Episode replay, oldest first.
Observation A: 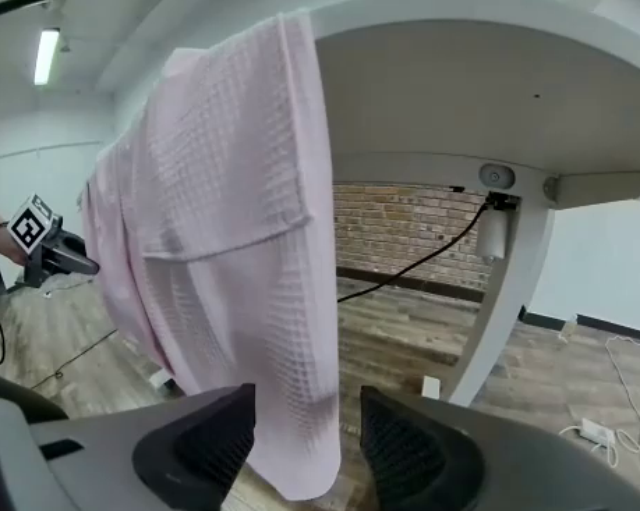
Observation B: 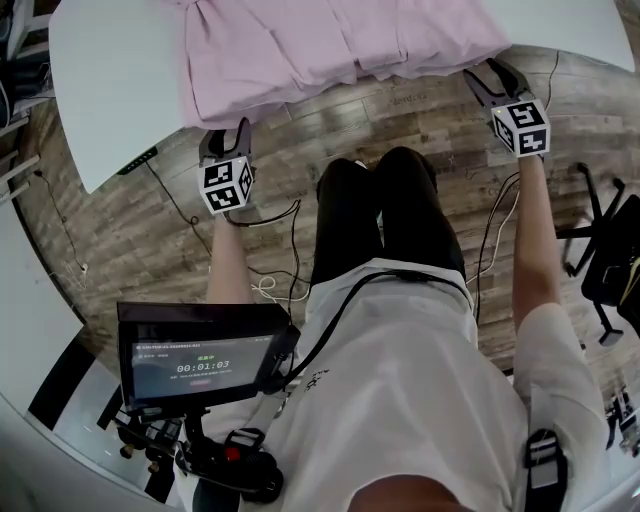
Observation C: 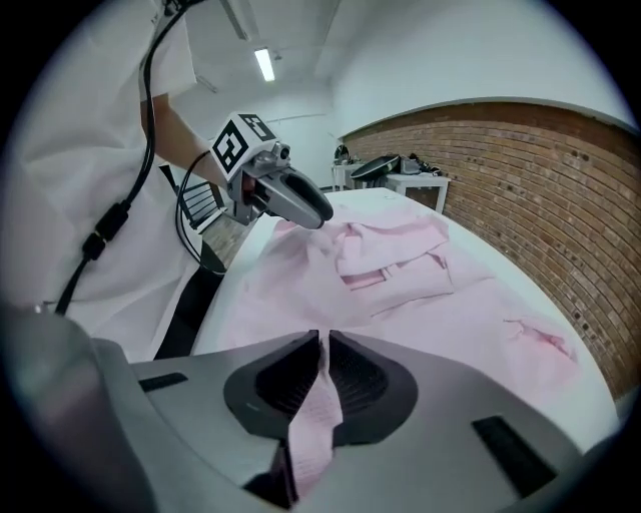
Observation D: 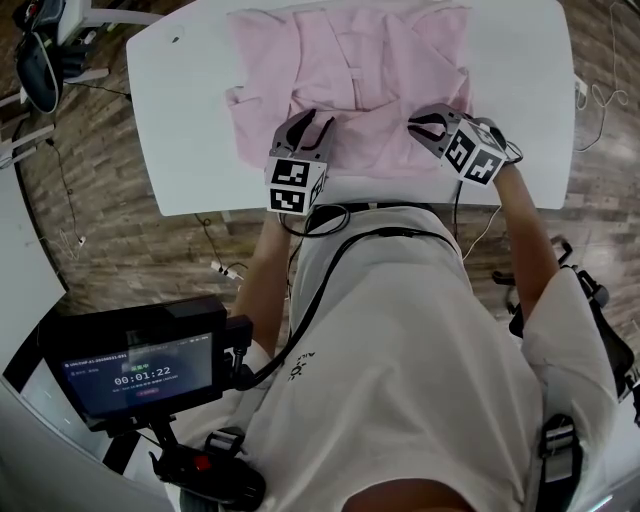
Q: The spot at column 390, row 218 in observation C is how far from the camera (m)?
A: 0.37
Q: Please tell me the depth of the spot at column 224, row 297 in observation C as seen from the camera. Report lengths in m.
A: 0.23
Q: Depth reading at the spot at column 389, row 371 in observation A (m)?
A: 0.85
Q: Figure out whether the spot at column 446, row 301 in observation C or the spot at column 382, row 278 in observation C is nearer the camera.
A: spot at column 446, row 301 in observation C
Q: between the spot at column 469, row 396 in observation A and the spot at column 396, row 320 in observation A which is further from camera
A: spot at column 396, row 320 in observation A
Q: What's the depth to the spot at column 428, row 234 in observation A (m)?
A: 1.45
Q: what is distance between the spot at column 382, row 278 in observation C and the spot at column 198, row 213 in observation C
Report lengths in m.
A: 4.56
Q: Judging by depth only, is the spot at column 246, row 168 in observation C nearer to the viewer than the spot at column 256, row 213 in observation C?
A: yes
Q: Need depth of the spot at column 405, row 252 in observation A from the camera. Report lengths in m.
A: 1.55
